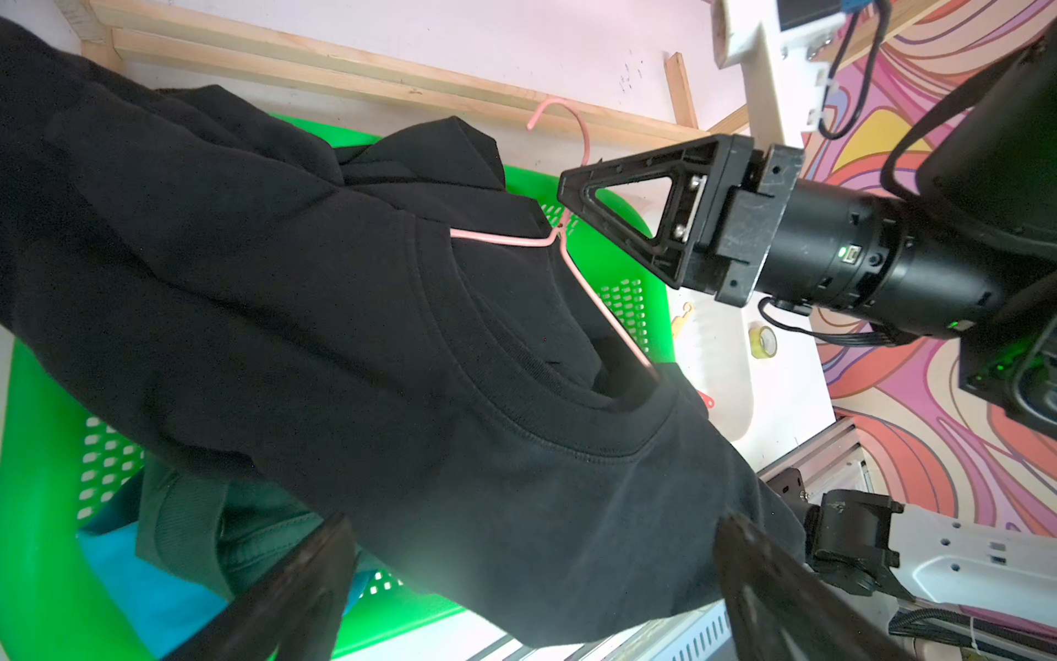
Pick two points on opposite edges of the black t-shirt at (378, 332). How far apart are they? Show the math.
Real size ≈ 21.2 cm
Edges: (296, 496), (479, 133)
Size in pixels = √((479 − 296)² + (496 − 133)²) = 407 px
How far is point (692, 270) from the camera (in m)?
0.182
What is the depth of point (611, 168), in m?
0.195
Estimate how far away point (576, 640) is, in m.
0.169
